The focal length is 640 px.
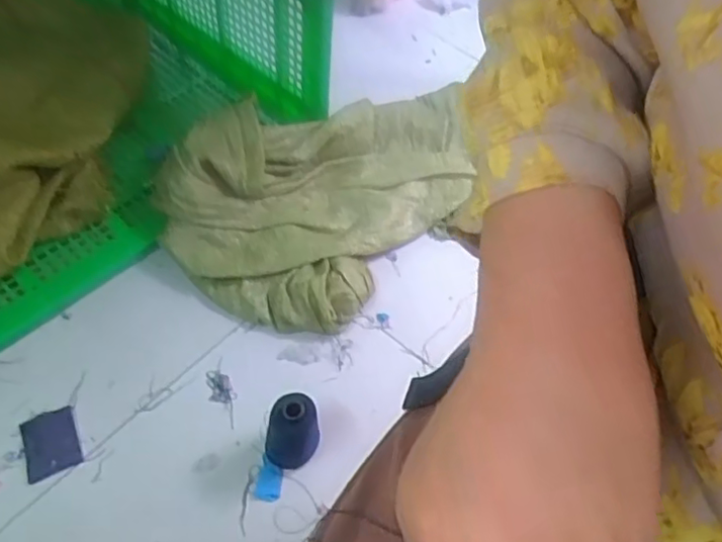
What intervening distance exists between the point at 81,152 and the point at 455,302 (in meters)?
0.585

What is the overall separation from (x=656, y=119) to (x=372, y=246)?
27.63 inches

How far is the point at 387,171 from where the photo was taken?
102.7 centimetres

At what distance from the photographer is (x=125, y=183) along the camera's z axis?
0.970 metres

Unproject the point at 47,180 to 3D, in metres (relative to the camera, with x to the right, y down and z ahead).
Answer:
(-0.453, -0.131, 0.917)

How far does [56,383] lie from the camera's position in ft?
2.621

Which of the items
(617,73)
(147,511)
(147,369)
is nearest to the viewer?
(617,73)

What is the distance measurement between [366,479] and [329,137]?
749 mm

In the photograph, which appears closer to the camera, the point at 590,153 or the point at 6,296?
the point at 590,153

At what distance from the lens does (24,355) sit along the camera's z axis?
82.7 cm

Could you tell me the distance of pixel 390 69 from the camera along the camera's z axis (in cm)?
128.2

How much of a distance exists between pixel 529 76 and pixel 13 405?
759 mm

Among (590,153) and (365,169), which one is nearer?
(590,153)

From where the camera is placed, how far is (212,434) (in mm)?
791

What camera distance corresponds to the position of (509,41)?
0.899ft

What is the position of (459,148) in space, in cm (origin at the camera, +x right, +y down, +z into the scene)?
(16.3, -20.3, 104.8)

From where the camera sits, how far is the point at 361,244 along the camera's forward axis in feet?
3.028

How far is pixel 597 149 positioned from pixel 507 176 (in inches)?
1.33

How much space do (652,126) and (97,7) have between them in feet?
3.958

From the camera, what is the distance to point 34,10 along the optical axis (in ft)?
3.279

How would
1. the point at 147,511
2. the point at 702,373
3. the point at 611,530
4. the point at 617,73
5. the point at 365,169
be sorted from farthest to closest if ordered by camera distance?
the point at 365,169, the point at 147,511, the point at 617,73, the point at 702,373, the point at 611,530

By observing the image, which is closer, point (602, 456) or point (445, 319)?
point (602, 456)

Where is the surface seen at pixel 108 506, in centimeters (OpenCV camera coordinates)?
(-28.9, 27.0, 72.8)
